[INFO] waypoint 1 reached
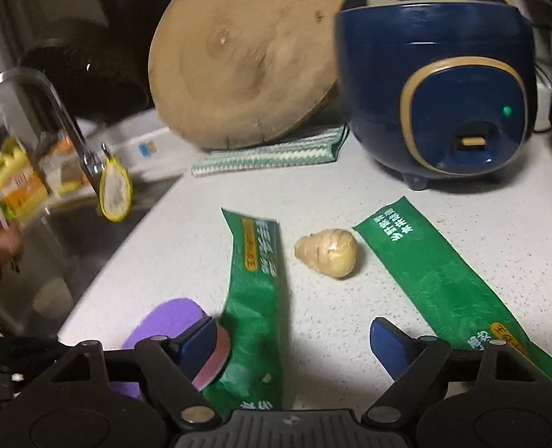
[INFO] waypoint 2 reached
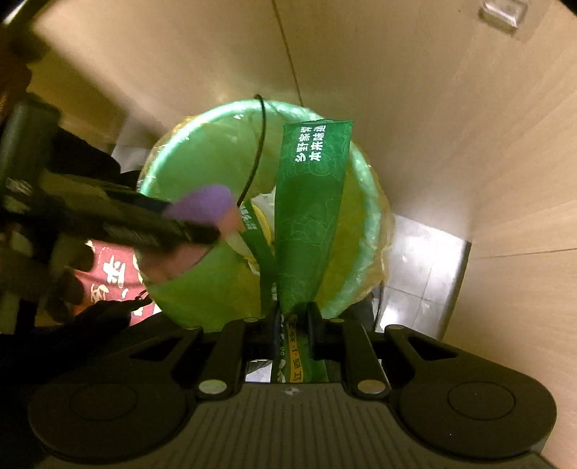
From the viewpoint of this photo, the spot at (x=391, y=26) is six inches away.
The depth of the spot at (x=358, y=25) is six inches.
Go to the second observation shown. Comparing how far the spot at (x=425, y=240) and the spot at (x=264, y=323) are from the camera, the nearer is the spot at (x=264, y=323).
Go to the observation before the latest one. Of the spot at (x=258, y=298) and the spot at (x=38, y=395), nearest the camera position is the spot at (x=38, y=395).
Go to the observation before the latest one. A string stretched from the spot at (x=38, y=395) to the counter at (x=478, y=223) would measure twelve inches.
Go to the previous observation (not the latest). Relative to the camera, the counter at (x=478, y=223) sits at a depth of nine inches.
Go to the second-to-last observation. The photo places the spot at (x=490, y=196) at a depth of ten inches.
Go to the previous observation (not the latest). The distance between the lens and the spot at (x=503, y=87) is seven inches.
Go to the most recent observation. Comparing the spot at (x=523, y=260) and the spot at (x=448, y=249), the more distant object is the spot at (x=448, y=249).
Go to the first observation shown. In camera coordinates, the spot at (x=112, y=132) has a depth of twenty-seven inches.
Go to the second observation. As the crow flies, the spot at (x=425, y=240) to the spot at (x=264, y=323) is thirty-one inches.
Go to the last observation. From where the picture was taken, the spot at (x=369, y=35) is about six inches away.
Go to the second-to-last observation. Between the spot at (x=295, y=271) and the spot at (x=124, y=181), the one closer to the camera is the spot at (x=295, y=271).
